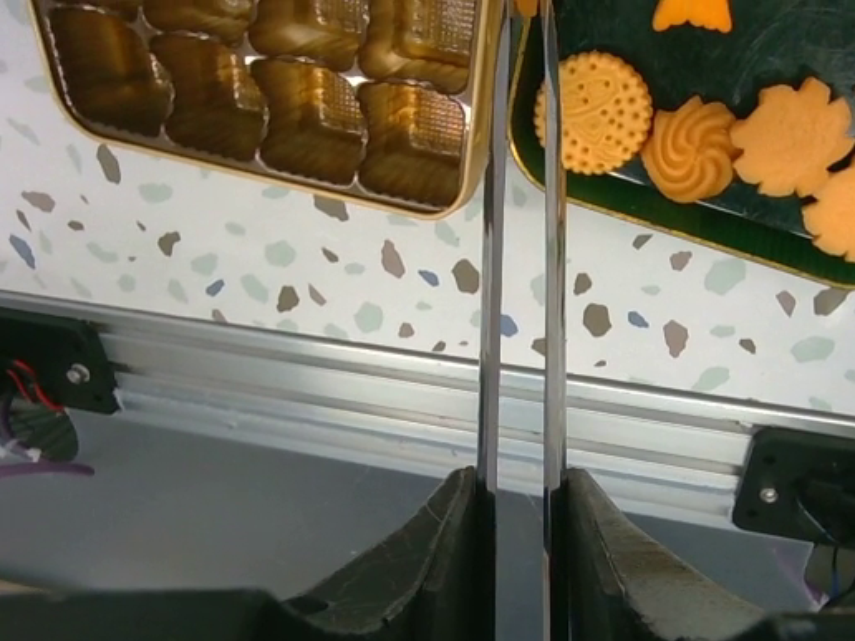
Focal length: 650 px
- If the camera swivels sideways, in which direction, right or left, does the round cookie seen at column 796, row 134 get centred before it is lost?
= right
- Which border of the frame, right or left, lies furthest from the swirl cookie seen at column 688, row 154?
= left
